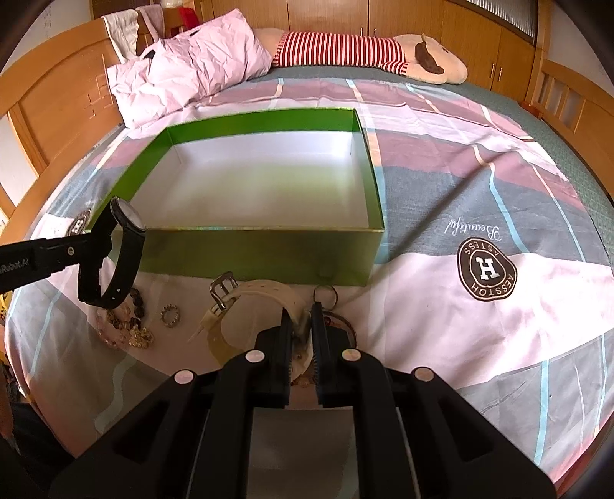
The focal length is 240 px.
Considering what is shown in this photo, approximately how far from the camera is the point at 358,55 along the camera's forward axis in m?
0.696

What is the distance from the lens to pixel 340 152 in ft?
1.016

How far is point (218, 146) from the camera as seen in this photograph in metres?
0.311

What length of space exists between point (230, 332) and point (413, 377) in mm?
156

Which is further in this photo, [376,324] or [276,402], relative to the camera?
[376,324]

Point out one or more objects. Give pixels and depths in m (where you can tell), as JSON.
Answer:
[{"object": "striped plush toy", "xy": [345, 49], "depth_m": 0.688}, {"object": "cream watch", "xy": [266, 292], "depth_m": 0.121}, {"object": "small ring", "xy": [171, 309]}, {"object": "pink pillow", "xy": [184, 69], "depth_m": 0.471}, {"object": "key ring", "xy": [326, 295]}, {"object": "green box", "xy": [261, 257], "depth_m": 0.173}]

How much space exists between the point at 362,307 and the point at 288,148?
0.774 ft

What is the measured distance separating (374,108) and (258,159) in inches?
11.89

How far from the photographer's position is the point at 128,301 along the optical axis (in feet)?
0.649

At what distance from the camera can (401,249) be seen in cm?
21.6

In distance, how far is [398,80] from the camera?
25.07 inches

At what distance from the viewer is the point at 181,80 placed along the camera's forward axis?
488 mm

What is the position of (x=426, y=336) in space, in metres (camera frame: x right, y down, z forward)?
(0.101, 0.070, 0.166)

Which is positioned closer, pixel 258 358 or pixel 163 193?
pixel 258 358

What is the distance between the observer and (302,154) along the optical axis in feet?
1.036

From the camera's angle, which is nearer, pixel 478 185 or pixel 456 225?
pixel 456 225

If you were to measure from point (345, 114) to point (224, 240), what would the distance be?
22.5 centimetres

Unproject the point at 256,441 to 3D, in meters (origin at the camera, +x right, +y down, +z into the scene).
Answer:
(-0.034, 0.139, 0.128)
